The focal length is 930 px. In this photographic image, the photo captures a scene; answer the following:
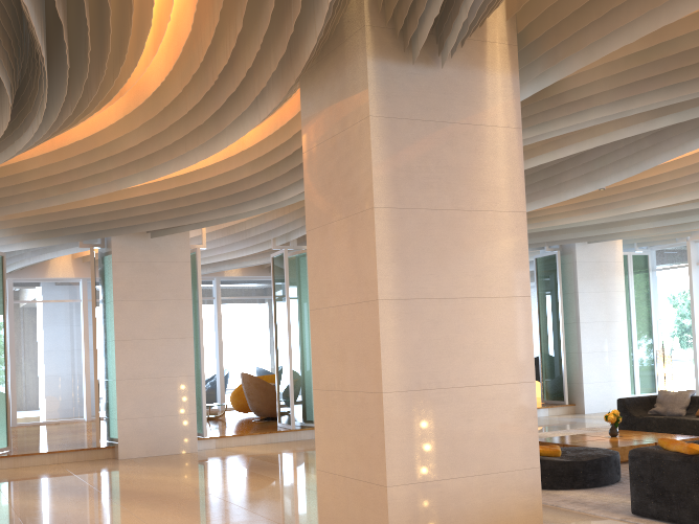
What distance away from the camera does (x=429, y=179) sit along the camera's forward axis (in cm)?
649

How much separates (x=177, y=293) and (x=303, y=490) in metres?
5.88

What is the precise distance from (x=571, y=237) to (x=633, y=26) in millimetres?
12020

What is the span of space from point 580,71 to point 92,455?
34.0 ft

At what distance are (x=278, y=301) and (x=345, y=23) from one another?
10.7 metres

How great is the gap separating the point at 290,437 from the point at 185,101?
8908mm

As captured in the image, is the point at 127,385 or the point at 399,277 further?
the point at 127,385

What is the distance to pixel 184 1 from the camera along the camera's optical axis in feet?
23.5

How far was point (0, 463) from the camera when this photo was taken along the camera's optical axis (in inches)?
566

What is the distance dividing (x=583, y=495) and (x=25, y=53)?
20.8ft

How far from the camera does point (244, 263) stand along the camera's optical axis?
20700 millimetres

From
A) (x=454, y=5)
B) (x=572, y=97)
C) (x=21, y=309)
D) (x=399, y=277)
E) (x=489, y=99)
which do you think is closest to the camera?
(x=454, y=5)

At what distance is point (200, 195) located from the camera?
13.0 metres

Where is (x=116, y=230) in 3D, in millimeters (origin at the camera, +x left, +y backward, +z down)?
(3616, -14847, -480)

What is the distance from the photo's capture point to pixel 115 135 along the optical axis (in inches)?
387

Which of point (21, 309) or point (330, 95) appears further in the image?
point (21, 309)

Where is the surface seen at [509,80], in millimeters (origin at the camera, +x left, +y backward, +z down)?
(-1180, -6852, -1344)

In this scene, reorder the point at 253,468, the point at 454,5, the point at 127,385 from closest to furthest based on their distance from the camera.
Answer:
the point at 454,5 → the point at 253,468 → the point at 127,385

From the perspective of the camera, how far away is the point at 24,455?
1449 cm

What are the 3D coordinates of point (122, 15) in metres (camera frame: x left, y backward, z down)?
(1.71, -7.32, -1.87)

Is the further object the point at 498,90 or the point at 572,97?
the point at 572,97

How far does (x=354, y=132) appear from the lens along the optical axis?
6.57 m

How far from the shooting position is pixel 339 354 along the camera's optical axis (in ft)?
22.4
